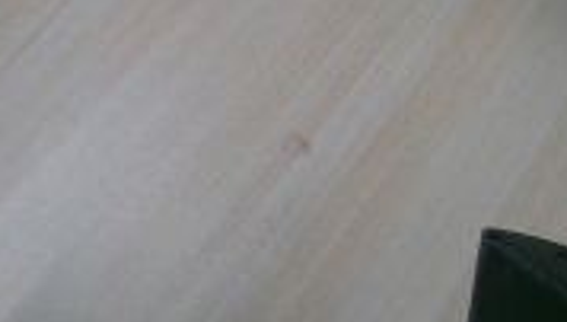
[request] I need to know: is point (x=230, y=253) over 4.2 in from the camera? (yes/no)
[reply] yes
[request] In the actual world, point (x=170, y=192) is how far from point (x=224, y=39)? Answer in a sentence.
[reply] Going straight from point (x=170, y=192) to point (x=224, y=39) covers 1.6 in.
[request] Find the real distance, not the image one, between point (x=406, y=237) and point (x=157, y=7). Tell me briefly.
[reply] Straight-line distance, point (x=406, y=237) to point (x=157, y=7): 2.9 in.
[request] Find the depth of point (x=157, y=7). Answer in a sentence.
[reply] Point (x=157, y=7) lies at roughly 6.2 in from the camera.
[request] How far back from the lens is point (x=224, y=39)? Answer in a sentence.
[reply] From the lens, point (x=224, y=39) is about 6.2 in away.
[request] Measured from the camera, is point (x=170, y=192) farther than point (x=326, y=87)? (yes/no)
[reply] no
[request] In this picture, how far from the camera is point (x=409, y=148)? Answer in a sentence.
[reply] From the viewpoint of this photo, point (x=409, y=148) is 6.3 in away.
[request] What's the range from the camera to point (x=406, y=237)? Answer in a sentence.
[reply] The z-distance from the camera to point (x=406, y=237) is 5.9 in.
